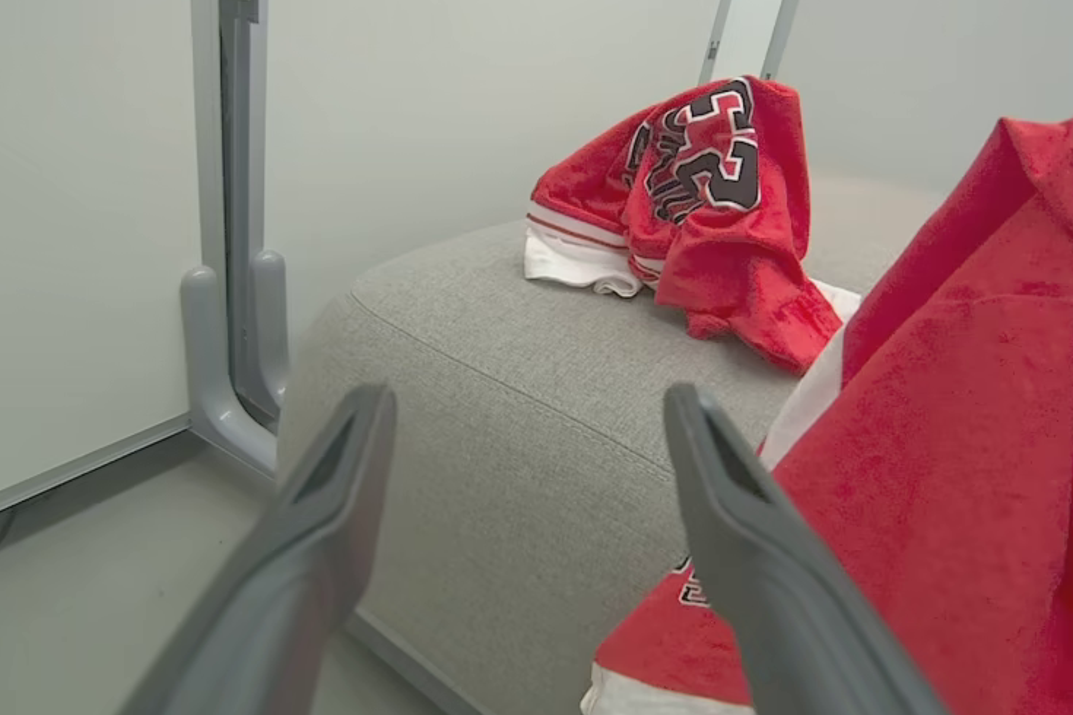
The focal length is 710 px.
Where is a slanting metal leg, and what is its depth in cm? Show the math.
Pixel: (227, 428)
Edge pixels: (181, 285), (243, 461)
Size in the image = √((243 − 181)² + (461 − 285)²) = 187 px
Real size ≈ 19.0 cm
Depth = focal length × real size / size in the image = 710 × 19.0 / 187 = 72.1 cm
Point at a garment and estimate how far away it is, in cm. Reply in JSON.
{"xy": [667, 209], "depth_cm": 47.4}
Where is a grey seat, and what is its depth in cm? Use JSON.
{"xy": [532, 537], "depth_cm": 39.3}
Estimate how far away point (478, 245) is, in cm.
56.0
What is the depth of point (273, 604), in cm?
6.9
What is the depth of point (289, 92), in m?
0.699
